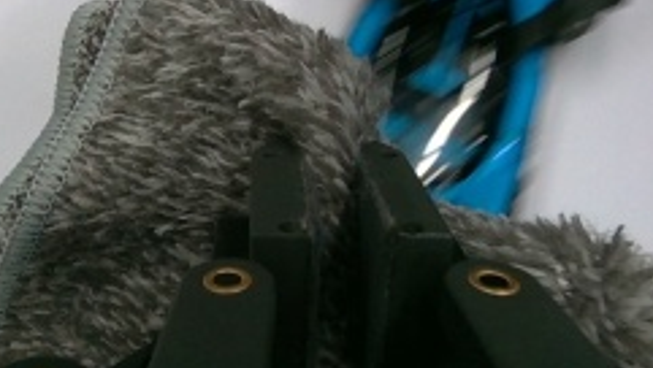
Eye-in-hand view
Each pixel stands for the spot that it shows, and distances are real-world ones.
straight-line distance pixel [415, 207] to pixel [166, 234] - 4.0 cm
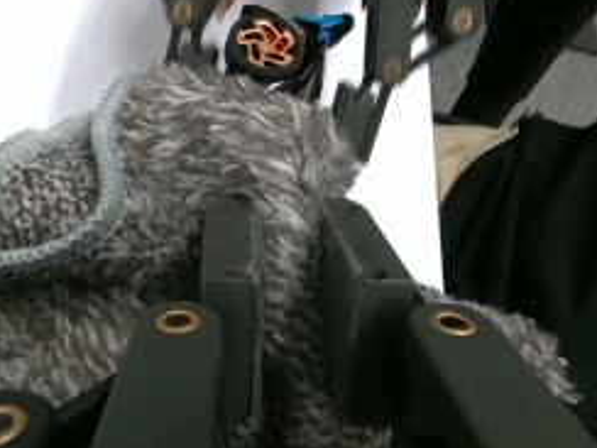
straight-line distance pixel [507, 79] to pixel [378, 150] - 32.5 cm
